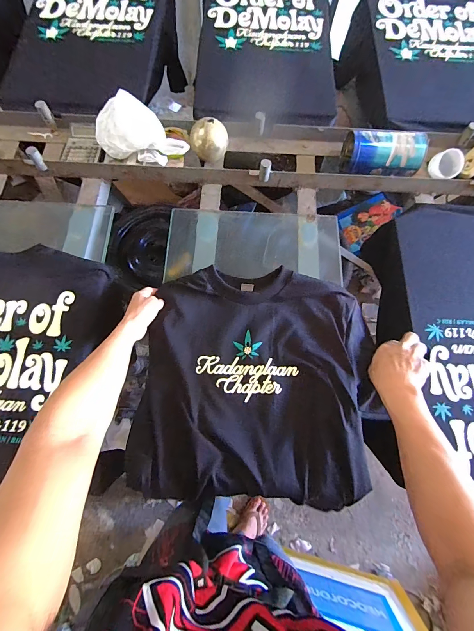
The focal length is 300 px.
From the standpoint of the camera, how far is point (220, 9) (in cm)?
100.2

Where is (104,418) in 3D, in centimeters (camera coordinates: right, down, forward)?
(-19.0, 14.7, 43.0)

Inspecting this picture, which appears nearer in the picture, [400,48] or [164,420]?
[164,420]

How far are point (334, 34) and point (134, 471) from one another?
2375 mm

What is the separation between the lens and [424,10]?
1.03 meters

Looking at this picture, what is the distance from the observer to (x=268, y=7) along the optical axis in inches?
40.03

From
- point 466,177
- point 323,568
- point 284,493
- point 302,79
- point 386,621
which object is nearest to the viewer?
point 284,493

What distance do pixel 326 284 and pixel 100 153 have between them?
65.9cm

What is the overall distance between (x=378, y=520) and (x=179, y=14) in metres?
2.86

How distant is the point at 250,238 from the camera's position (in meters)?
0.73

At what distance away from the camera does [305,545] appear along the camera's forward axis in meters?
1.34

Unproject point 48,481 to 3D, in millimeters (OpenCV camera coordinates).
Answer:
(-186, 164, 297)

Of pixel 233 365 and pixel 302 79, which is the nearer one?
pixel 233 365

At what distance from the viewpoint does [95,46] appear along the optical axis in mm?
952

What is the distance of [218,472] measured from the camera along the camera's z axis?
0.55 m

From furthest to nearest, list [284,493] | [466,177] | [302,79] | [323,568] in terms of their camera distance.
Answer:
[323,568] > [302,79] > [466,177] > [284,493]

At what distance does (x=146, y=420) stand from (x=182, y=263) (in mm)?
351

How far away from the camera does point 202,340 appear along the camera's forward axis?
63.1 centimetres

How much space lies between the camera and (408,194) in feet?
2.63

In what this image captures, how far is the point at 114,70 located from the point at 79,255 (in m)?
0.64

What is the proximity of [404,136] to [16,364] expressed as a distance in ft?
3.30

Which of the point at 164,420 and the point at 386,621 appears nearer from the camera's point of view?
the point at 164,420

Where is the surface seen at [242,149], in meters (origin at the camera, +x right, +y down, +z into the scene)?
(0.014, -0.450, 0.814)
